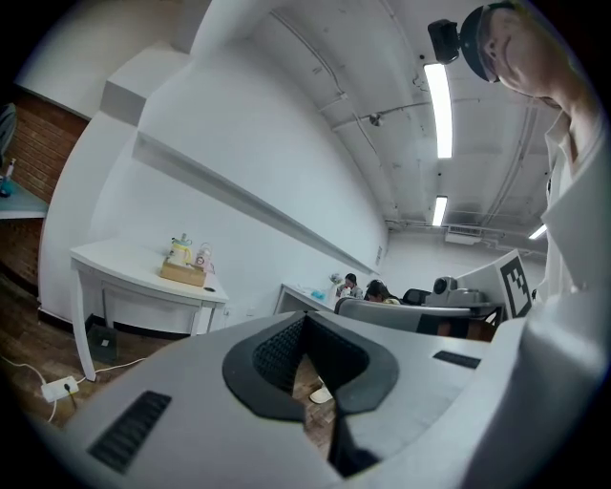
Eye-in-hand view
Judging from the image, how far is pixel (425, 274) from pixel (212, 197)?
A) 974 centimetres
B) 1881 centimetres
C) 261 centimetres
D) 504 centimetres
D)
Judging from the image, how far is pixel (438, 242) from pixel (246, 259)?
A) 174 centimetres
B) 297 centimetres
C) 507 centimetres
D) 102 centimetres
C)
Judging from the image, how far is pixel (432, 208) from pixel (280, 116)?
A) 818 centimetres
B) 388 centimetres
B)
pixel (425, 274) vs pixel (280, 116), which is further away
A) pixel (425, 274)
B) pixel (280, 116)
A)
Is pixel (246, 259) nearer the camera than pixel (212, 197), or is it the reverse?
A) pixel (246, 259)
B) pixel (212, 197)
B)
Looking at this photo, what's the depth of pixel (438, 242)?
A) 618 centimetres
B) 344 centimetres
B)
